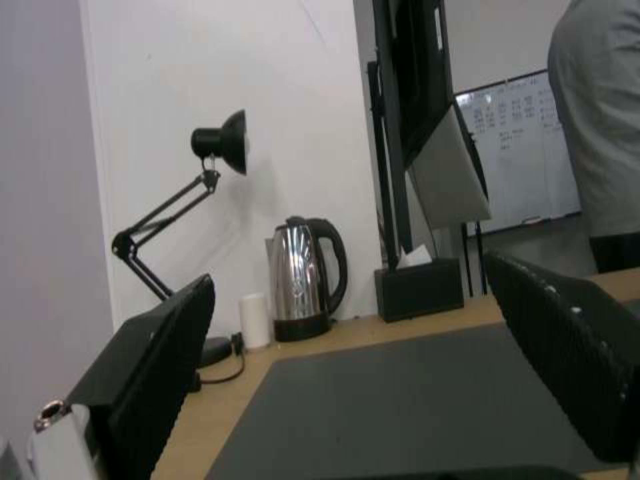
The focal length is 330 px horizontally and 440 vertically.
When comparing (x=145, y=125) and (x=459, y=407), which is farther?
(x=145, y=125)

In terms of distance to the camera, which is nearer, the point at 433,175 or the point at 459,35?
the point at 433,175

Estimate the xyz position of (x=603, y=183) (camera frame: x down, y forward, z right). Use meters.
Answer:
(-0.165, 1.149, 1.022)

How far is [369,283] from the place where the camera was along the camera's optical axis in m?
0.942

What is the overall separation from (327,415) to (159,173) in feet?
2.728

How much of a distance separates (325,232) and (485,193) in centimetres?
144.2

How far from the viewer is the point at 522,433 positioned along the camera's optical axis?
30.3 centimetres

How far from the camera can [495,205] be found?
2.716 m

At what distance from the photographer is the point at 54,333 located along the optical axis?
84.3 centimetres

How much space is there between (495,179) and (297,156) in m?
2.339

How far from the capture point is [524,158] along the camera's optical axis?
2.628m

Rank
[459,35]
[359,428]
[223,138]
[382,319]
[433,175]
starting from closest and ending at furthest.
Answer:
[359,428] → [223,138] → [382,319] → [433,175] → [459,35]

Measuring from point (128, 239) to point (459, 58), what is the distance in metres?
2.988

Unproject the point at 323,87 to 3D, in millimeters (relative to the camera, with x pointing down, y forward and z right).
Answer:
(-340, 931, 10)

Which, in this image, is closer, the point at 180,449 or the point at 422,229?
the point at 180,449

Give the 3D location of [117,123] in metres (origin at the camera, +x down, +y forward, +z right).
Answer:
(-0.282, 0.990, -0.627)

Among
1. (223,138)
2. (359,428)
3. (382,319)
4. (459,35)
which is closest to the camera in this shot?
(359,428)

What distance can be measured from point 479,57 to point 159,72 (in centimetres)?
277.1

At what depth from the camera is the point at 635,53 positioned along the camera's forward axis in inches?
40.82

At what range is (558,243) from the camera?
2.725 meters

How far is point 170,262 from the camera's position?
999mm

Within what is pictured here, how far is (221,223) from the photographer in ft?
3.205

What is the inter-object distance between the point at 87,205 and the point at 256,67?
0.592 m
